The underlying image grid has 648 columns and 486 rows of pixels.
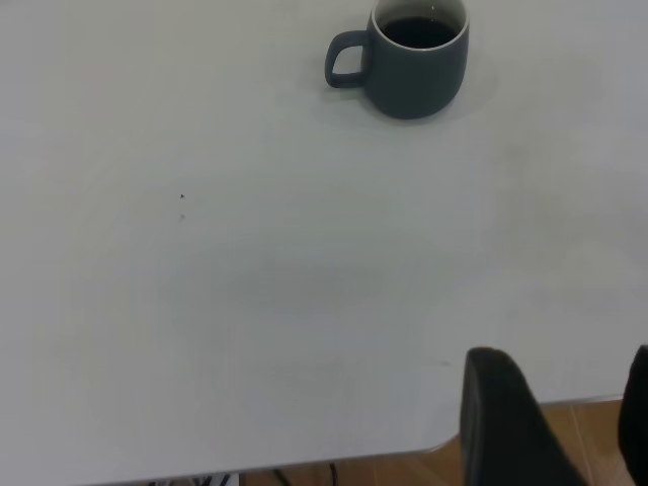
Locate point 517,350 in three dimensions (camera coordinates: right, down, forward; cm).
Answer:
(14.2, 7.7, 47.4)

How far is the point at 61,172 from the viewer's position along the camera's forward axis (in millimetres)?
548

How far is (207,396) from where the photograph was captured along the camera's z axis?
1.516 feet

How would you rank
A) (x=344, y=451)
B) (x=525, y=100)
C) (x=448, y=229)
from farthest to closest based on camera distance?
1. (x=525, y=100)
2. (x=448, y=229)
3. (x=344, y=451)

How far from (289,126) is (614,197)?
0.945 feet

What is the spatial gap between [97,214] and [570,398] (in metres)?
0.404

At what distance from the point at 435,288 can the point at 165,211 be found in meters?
0.236

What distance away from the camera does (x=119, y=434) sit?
45.1cm

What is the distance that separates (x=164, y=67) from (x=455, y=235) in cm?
31.8

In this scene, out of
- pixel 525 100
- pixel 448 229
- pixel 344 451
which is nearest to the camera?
pixel 344 451

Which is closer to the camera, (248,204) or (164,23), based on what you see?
(248,204)

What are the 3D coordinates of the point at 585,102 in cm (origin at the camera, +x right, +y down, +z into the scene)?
(23.2, -13.5, 57.1)

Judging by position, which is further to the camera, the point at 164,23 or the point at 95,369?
the point at 164,23

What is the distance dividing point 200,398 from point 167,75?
0.311 meters

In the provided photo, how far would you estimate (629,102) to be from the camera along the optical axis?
22.46 inches

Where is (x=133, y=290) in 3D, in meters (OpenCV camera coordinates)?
(-0.158, 0.032, 0.499)

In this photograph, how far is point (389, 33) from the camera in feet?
1.769

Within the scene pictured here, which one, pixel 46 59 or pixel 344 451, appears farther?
pixel 46 59

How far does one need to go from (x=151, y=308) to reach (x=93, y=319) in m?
0.045

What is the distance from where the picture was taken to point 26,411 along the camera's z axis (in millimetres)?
460

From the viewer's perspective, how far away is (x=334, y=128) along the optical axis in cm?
56.4

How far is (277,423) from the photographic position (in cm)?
45.3

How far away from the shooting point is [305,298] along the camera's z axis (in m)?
0.494
